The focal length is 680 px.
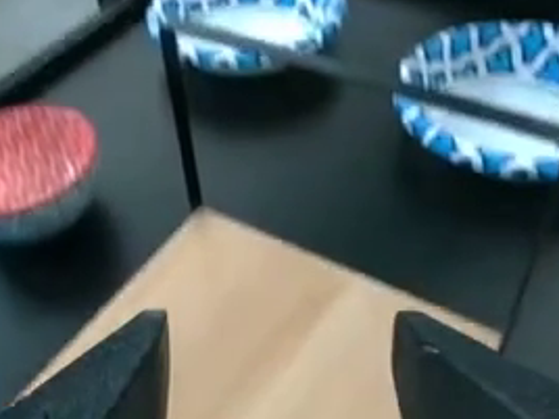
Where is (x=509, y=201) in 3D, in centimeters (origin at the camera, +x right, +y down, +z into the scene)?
(16.3, -0.6, 50.0)

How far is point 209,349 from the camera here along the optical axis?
0.374 metres

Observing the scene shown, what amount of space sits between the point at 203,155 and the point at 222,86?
0.095 m

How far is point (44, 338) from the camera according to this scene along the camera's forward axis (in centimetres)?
43.3

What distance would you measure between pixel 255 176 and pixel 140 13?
11.62 inches

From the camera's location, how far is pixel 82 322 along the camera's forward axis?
0.441m

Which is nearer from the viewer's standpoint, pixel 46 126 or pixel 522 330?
pixel 522 330

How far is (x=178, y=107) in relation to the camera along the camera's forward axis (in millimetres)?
388

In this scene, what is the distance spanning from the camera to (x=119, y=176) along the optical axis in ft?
1.771

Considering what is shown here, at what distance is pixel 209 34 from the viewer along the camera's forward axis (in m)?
0.351

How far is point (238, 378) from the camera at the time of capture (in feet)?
1.185

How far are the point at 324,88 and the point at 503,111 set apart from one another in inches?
13.36

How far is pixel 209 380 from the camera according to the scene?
1.182ft

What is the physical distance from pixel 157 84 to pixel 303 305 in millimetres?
319

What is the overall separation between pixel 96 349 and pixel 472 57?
1.814ft

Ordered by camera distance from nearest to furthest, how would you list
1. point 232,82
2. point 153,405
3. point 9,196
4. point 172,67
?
1. point 153,405
2. point 172,67
3. point 9,196
4. point 232,82

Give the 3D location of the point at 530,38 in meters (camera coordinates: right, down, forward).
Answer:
(0.207, -0.142, 0.584)

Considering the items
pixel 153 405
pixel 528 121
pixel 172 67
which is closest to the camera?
pixel 153 405

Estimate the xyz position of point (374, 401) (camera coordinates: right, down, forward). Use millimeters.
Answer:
(48, 99, 351)

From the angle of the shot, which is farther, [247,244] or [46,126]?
[46,126]

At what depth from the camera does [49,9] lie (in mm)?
2762

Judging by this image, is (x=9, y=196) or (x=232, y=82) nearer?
(x=9, y=196)

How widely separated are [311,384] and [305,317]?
43 mm
